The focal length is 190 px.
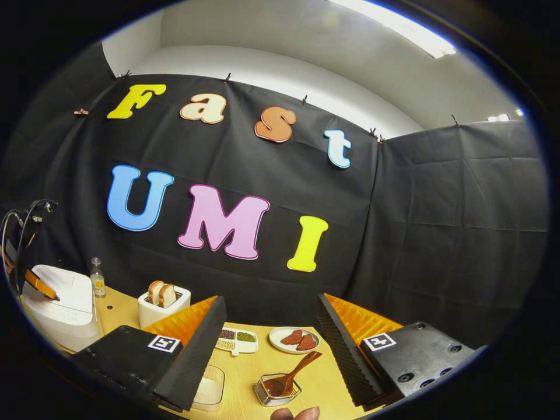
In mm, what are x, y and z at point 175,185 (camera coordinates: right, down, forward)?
(-458, -124, 721)

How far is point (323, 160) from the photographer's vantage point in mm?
974

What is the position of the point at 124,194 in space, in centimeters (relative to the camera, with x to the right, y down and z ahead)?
(-70.5, -8.7, 62.8)

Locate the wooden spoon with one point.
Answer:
(296, 370)

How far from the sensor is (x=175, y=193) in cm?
71.9

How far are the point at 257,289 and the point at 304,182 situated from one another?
24.67 inches

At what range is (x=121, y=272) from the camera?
58.4 centimetres

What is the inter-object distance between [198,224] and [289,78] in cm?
130.3

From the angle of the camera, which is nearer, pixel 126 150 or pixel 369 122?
pixel 126 150

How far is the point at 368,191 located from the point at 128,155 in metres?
1.365

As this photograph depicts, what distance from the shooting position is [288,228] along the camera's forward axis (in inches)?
34.03

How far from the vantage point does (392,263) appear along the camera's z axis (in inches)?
32.16

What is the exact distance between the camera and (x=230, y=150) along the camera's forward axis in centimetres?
80.8

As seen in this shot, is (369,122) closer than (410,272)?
No

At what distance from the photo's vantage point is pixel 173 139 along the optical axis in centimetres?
72.5

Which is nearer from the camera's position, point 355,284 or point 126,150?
point 126,150

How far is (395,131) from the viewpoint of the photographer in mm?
1360

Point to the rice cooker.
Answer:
(63,312)

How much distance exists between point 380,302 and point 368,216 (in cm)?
57.9
